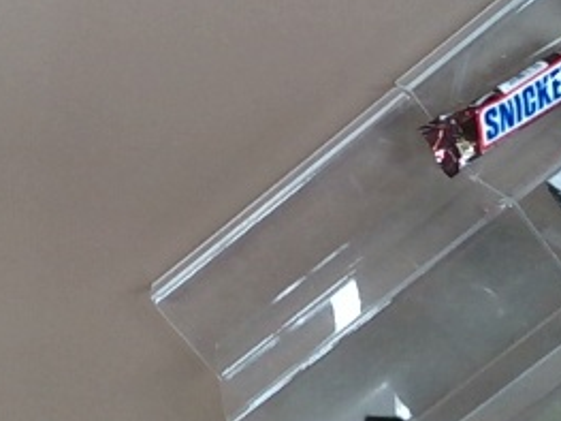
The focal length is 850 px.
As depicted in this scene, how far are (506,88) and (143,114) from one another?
0.241 metres

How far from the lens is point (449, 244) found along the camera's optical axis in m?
0.622

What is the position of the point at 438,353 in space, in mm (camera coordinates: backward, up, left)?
(-647, -103, -113)

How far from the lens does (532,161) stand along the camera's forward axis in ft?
1.945

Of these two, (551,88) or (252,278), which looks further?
(252,278)

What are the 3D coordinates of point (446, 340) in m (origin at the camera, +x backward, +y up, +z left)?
(-0.646, -0.093, -0.119)

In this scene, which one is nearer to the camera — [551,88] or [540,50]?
[551,88]

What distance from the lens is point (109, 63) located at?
57.7cm

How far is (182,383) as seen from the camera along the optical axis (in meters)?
0.634

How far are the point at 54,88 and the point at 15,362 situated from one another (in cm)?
20.4

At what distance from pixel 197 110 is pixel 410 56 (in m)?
0.154

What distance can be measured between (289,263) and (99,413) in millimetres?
180

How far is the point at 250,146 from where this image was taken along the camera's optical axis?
601mm

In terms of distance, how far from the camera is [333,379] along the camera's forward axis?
0.635 meters

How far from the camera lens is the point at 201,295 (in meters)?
0.615

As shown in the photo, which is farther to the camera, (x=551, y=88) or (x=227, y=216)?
(x=227, y=216)

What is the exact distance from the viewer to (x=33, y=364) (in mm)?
621

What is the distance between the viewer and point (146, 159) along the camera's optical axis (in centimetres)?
59.6

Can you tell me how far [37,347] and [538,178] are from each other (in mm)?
372

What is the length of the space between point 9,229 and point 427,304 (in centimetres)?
30.7

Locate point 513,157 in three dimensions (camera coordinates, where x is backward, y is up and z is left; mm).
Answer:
(-594, 37, -156)
